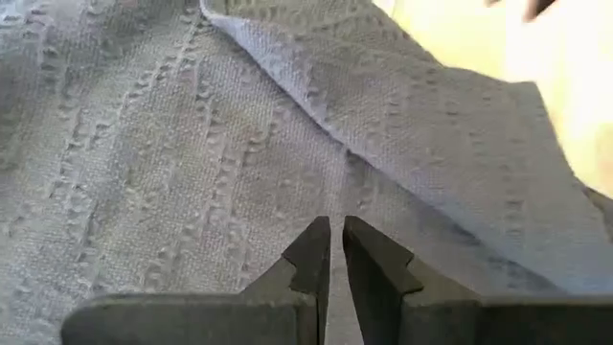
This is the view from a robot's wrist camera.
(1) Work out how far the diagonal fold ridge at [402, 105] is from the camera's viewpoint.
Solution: 15.9 cm
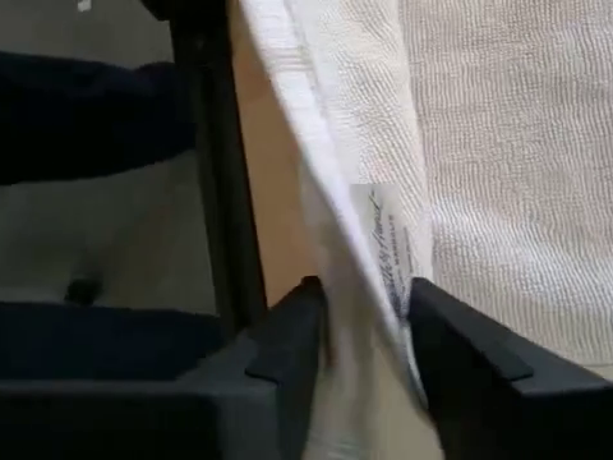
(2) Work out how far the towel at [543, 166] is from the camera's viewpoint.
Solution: 14.0 cm
